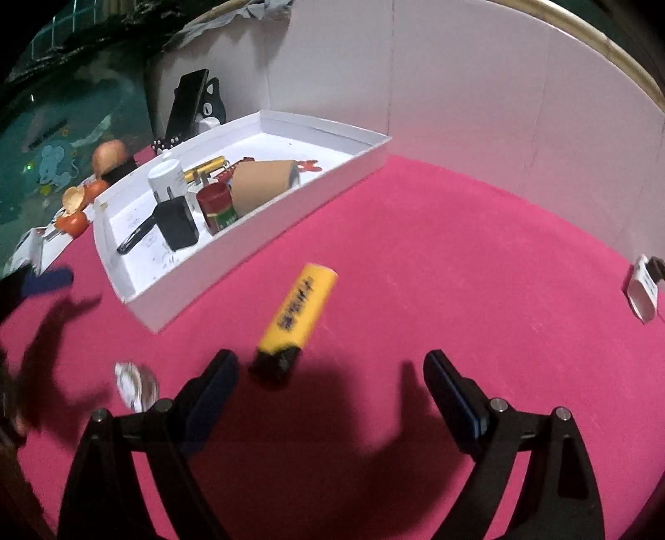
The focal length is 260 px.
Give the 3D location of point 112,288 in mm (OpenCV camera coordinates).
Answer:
(-205, 7, 177)

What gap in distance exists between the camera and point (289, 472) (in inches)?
3.89

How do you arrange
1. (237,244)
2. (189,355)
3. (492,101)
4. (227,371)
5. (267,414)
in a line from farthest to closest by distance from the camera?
1. (492,101)
2. (237,244)
3. (189,355)
4. (267,414)
5. (227,371)

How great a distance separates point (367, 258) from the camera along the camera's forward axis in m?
0.188

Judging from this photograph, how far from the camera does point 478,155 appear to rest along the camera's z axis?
0.826 ft

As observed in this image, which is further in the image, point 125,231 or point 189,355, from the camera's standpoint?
point 125,231

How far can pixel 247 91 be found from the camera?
1.083 ft

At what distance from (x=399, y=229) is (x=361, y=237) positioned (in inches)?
1.35

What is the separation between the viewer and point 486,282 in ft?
0.551

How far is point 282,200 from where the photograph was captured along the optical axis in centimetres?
17.8

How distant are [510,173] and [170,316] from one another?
382 millimetres

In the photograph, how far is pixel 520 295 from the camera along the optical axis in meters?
0.159

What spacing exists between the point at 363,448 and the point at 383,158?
278 millimetres

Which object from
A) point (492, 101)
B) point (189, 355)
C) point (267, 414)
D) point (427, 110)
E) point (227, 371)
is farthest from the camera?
point (427, 110)

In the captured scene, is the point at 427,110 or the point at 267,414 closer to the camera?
the point at 267,414

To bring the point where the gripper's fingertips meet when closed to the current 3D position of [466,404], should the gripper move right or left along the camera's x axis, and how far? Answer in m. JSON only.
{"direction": "right", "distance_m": 0.046}

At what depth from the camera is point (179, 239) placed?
0.629 ft

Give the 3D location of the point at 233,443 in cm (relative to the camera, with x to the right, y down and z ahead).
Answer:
(-5.0, 8.5, 10.8)

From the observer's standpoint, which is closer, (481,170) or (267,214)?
(267,214)

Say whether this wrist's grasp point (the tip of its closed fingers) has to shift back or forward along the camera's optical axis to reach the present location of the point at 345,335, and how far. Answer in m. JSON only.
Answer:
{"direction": "forward", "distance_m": 0.019}

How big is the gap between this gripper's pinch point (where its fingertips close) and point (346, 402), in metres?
0.029

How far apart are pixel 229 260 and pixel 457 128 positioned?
0.291 m

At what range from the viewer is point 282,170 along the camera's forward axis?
18.6 centimetres

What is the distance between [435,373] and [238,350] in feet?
0.362

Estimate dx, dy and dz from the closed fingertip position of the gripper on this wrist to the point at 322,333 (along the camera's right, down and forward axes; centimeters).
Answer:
(-0.6, -0.5, 2.0)

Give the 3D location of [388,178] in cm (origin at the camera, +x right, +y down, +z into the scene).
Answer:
(6.5, -11.5, 26.7)
